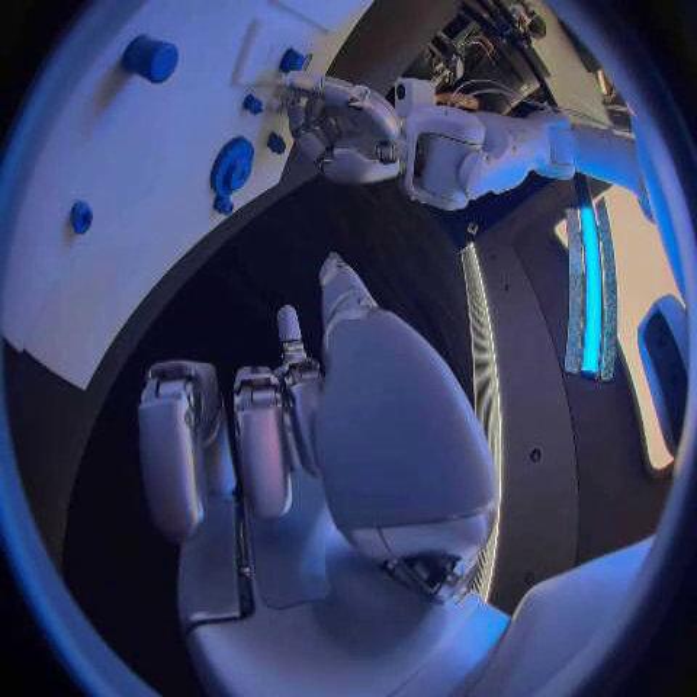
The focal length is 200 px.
[request] What's the camera depth reading for point (498, 250)?
[reply] Approximately 1.76 m.
[request] Of point (468, 262) and point (413, 321), which sits deeper in the scene?
[reply] Point (468, 262).
[request] What is the depth value of point (495, 375)?
[reply] Approximately 1.31 m.
[request] how far between point (495, 375) and point (468, 262)
[reply] Approximately 1.38 m.
[request] Estimate depth: point (424, 222).
[reply] Approximately 1.81 m.
[request] Depth estimate for point (431, 259), please.
[reply] Approximately 1.62 m.
[request] need distance point (196, 173) to point (498, 250)
[reply] Approximately 2.69 m.
